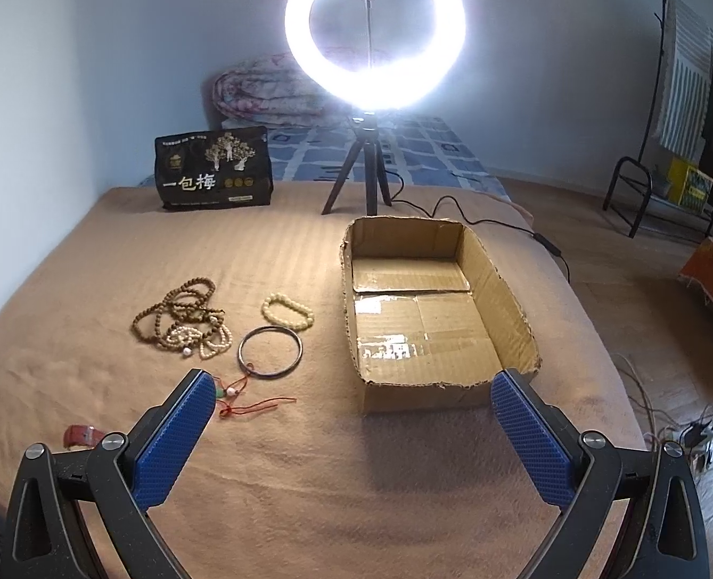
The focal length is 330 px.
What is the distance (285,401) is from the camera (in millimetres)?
295

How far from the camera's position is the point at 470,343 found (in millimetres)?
347

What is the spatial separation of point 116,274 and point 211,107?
3.194 feet

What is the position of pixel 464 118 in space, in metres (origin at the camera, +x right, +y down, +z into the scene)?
(0.585, -0.919, 1.530)

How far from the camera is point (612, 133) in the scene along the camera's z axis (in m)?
1.409

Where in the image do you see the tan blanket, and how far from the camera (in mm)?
(308, 508), 218 mm

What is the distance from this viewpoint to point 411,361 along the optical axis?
330 mm

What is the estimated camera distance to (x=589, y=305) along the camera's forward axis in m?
0.894

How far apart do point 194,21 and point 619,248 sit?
6.756ft

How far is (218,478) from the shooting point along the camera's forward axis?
0.752 ft

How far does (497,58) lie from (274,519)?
193.1 centimetres

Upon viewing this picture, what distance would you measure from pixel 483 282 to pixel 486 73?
157.0cm

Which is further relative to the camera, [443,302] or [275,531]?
[443,302]

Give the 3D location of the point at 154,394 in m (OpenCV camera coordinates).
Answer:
(-0.210, 0.112, 0.283)

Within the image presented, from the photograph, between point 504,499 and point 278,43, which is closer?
point 504,499

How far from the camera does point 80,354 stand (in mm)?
302

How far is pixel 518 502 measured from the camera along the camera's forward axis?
8.48 inches

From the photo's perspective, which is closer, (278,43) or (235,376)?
(235,376)
